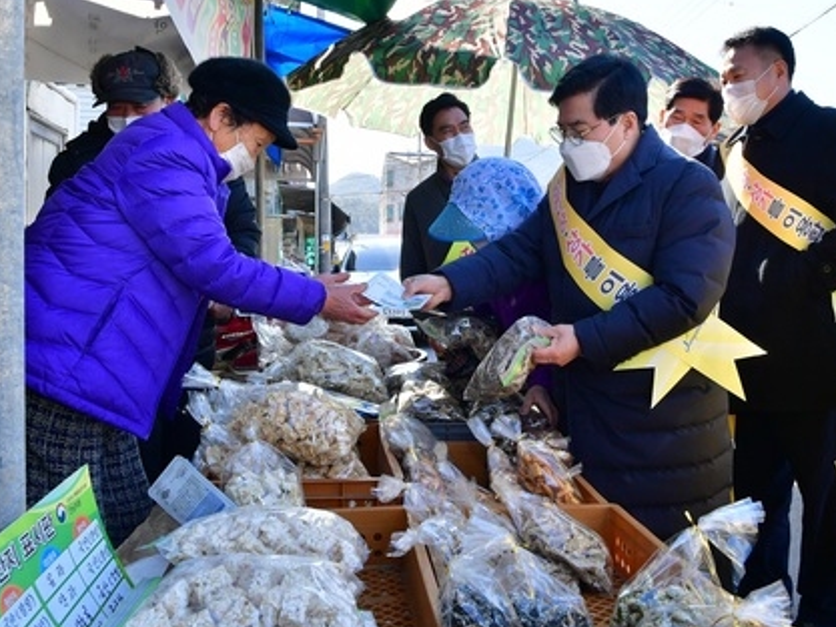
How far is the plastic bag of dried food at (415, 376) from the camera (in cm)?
303.4
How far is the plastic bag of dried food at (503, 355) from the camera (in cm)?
214.6
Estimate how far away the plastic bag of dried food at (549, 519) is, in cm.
166.3
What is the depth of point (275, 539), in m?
1.478
